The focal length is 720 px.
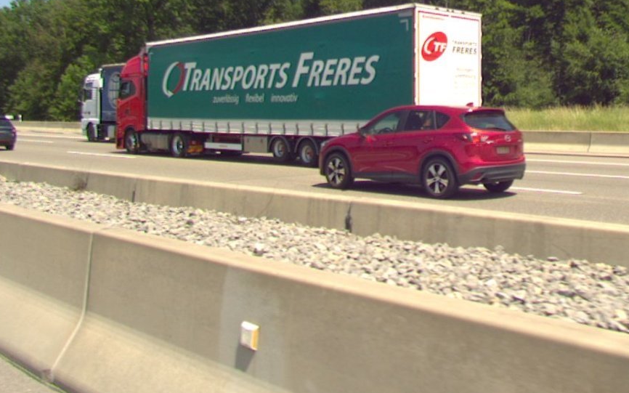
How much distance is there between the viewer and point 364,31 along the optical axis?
720 inches

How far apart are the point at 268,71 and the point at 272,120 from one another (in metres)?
1.42

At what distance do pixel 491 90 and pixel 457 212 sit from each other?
227 inches

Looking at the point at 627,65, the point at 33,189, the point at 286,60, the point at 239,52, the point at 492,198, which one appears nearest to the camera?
the point at 33,189

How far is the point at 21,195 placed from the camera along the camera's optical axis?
29.2 ft

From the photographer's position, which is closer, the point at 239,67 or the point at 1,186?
the point at 1,186

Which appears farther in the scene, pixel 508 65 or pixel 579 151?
pixel 508 65

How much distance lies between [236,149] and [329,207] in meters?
13.1

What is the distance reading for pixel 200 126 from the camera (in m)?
24.6

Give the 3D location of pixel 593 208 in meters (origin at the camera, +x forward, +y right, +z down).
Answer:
(11.07, 4.39, 0.22)

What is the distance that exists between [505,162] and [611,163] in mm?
1704

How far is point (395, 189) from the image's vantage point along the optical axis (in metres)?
14.7

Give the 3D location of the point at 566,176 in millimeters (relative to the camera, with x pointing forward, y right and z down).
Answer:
(10765, 3856, -265)

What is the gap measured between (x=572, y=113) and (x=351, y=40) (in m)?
9.16

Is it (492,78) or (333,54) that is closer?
(492,78)

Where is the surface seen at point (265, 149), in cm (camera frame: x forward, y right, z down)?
(2211, -142, -138)

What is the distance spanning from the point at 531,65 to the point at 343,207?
7602 mm

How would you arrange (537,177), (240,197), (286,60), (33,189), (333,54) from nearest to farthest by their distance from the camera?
(33,189)
(537,177)
(240,197)
(333,54)
(286,60)

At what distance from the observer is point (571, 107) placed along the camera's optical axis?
10.7 meters

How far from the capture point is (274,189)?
15.3 metres

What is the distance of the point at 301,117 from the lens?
20.5 m

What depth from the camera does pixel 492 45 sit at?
52.2ft

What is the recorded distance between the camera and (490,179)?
11.5m
